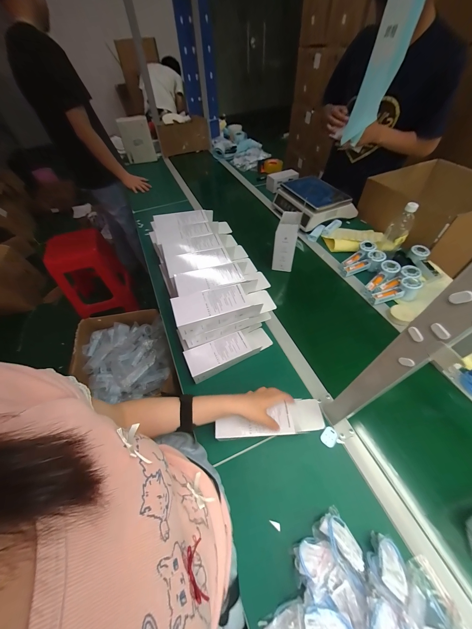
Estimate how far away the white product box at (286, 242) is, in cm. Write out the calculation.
Edge pixels: (291, 211), (279, 271)
Actual span ≈ 21.9 cm
Apparent span = √((291 - 279)² + (271 - 211)²) = 61 px
Focal length ≈ 230 px
Distance = focal length · actual span / apparent span = 230 · 21.9 / 61 = 82.6 cm
